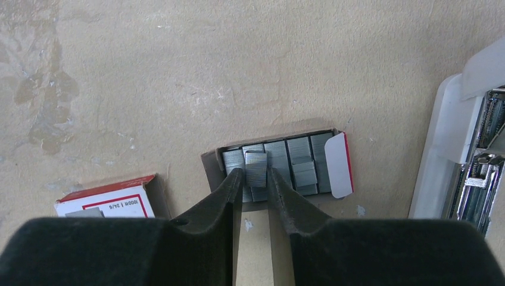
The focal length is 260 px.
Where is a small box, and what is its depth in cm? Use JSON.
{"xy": [128, 199], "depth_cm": 15.8}
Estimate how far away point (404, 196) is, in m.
0.153
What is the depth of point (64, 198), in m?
0.171
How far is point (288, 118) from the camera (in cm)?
15.2
